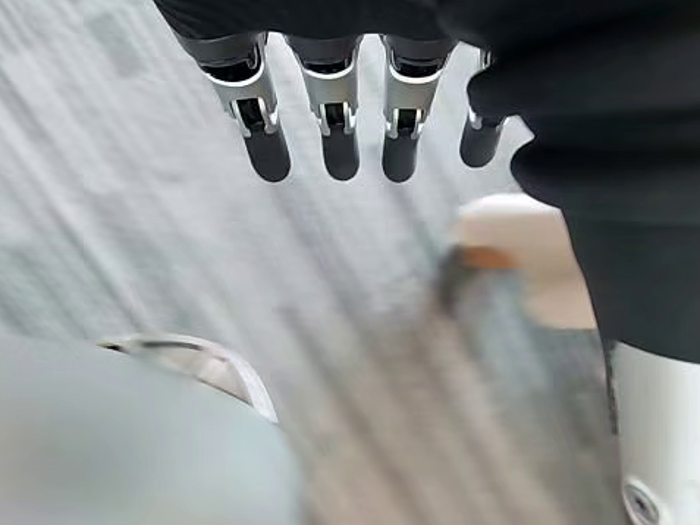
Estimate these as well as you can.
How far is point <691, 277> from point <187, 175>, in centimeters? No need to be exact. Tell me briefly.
roughly 59 cm
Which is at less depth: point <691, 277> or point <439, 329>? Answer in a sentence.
Point <691, 277> is closer.
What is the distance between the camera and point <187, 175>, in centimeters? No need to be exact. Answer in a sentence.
I'd say 58 cm.
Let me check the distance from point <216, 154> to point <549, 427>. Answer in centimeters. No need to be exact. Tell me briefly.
Approximately 58 cm.
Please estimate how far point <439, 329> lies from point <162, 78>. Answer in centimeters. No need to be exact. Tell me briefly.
roughly 48 cm
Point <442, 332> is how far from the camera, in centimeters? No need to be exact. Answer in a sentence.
It's roughly 60 cm from the lens.
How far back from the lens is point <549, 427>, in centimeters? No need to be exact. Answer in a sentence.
I'd estimate 61 cm.
